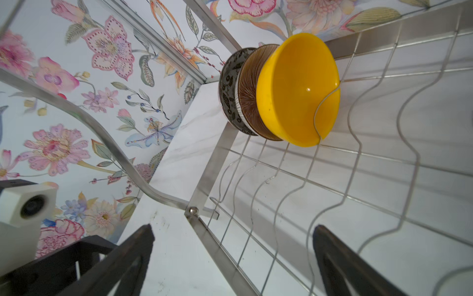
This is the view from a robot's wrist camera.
tool tip to the yellow bowl seen at (294,89) along axis: 13.9cm.
the yellow bowl seen at (294,89) L-R distance from jaws: 7.4cm to the right.
vertical aim offset for the yellow bowl seen at (294,89), gripper frame: 5.2cm up.
